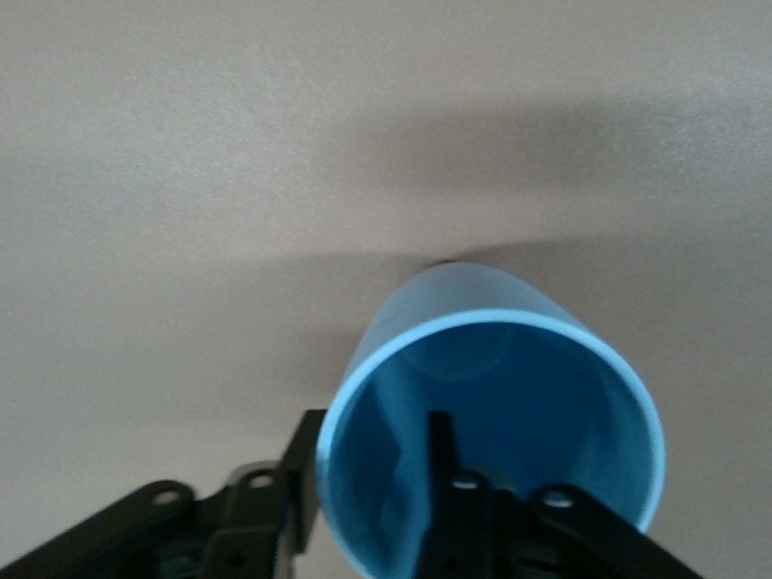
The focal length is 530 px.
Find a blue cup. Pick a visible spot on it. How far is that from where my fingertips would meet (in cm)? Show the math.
Where the fingertips would meet: at (375, 462), depth ≈ 16.4 cm
Blue cup: at (547, 406), depth ≈ 17.7 cm
Ahead = object depth - fingertip depth = 17.7 - 16.4 = 1.3 cm
Right of the fingertips ≈ 5.7 cm
Down from the fingertips ≈ -1.4 cm
Straight-line distance = √(ahead² + right² + down²) = √(1.3² + 5.7² + (-1.4)²) = 6.0 cm
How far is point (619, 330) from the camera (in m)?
0.221
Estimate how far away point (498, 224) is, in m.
0.211
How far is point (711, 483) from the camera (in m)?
0.237
